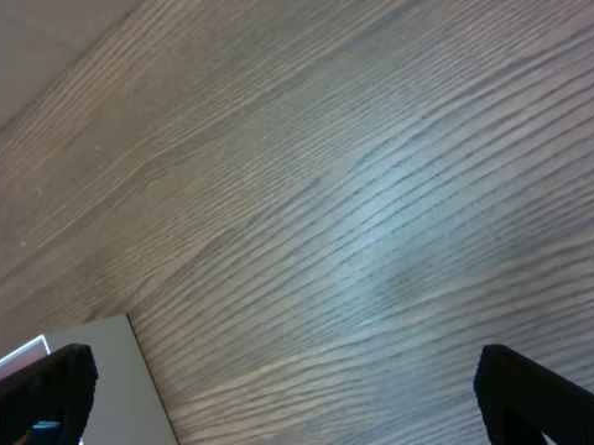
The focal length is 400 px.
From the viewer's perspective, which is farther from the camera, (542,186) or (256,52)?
(256,52)

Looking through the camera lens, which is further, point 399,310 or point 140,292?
point 140,292

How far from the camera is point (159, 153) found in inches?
15.09

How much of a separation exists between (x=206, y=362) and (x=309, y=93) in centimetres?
25.3

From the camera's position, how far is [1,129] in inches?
18.12

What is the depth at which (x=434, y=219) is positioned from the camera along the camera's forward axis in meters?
0.299

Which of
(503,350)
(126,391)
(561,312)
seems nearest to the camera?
(503,350)

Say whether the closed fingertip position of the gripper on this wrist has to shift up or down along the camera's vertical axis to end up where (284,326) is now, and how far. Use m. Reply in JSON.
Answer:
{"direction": "down", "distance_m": 0.053}

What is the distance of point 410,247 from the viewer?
0.304m

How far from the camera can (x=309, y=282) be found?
329mm

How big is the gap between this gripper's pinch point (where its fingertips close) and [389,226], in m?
0.229

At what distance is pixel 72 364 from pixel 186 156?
0.306 m

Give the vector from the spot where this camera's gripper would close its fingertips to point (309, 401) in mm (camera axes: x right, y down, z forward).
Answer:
(15, 111, 231)

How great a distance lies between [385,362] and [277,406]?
0.326ft

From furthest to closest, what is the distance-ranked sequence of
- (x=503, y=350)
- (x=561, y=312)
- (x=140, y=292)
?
(x=140, y=292), (x=561, y=312), (x=503, y=350)

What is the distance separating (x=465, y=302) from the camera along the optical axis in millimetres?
290

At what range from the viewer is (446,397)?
0.293 metres

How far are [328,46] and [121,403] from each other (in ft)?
1.144

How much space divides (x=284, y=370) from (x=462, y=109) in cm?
24.7

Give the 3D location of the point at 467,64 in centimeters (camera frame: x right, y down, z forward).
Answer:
(12.3, -11.5, 29.5)

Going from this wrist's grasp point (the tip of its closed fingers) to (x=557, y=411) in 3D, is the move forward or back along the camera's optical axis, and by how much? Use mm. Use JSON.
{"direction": "back", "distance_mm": 28}

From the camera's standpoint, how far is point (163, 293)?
0.376m

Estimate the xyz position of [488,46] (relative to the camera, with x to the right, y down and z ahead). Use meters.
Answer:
(0.136, -0.126, 0.291)

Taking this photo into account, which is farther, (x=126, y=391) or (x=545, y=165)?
(x=126, y=391)

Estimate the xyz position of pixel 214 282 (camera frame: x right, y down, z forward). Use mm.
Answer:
(-74, 54, 359)

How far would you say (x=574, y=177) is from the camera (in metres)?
0.271

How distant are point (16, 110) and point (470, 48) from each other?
0.478 metres
